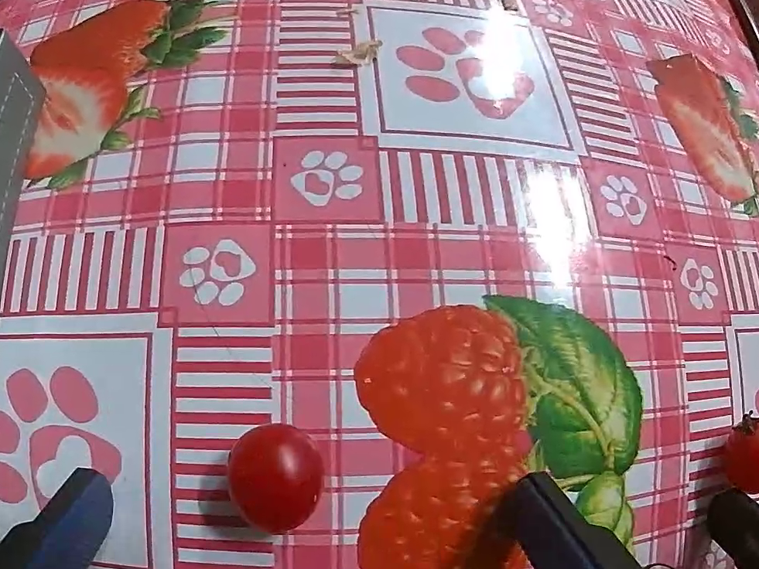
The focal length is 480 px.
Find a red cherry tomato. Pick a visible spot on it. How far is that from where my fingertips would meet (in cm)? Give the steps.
Where the fingertips would meet: at (309, 460), depth ~ 13.1 cm
Red cherry tomato: at (272, 462), depth ~ 9.5 cm
Forward = object depth - fingertip depth = 9.5 - 13.1 = -3.6 cm
Right of the fingertips ~ -0.7 cm
Down from the fingertips ~ -0.9 cm
Straight-line distance = sqrt(forward**2 + right**2 + down**2) = sqrt((-3.6)**2 + (-0.7)**2 + (-0.9)**2) = 3.8 cm
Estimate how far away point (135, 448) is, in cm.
11.4
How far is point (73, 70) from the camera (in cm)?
14.0
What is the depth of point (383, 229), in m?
0.126
